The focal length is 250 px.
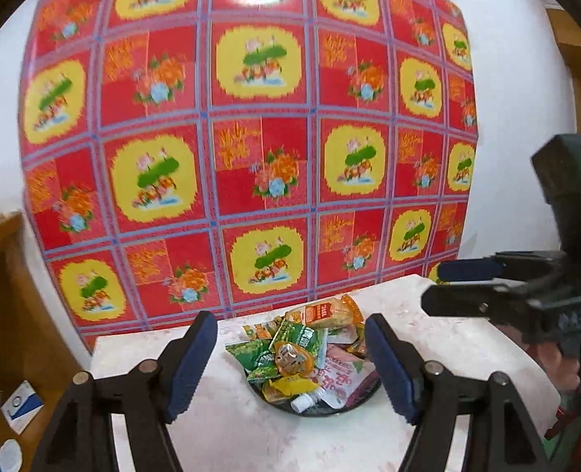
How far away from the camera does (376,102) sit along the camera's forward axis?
0.345m

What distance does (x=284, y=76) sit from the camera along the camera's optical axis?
0.292m

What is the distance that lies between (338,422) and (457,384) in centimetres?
20.8

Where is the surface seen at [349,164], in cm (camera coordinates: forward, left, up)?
(37.1, -9.1, 11.1)

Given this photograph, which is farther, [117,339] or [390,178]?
[390,178]

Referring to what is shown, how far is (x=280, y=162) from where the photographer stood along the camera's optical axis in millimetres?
337

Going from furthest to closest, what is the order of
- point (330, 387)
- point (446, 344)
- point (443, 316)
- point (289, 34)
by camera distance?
1. point (446, 344)
2. point (289, 34)
3. point (330, 387)
4. point (443, 316)

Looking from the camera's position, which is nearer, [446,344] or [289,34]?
[289,34]

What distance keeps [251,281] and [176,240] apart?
0.132 metres

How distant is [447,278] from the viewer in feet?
0.604

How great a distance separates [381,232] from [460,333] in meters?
0.230

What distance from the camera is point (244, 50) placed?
26.1 centimetres

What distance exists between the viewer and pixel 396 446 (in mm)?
169

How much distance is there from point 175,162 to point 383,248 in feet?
1.265

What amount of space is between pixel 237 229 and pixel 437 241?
1.468 ft

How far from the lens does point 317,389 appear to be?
0.221 m

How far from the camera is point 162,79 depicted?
0.790 ft

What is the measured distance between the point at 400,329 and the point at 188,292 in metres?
0.327

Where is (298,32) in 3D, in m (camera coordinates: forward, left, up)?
(0.269, -0.012, 0.288)

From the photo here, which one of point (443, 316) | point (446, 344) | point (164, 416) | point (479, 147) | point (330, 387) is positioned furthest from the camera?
point (479, 147)

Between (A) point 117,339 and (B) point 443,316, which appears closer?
(B) point 443,316

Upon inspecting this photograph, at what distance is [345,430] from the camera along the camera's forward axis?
7.79 inches

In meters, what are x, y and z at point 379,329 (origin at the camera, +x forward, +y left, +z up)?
(0.097, -0.038, -0.039)
